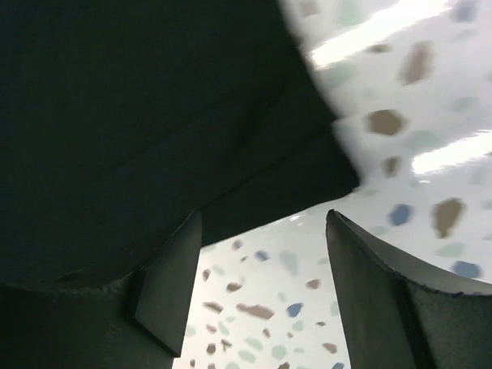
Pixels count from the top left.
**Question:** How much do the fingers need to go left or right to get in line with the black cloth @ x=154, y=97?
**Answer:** Left 0.079 m

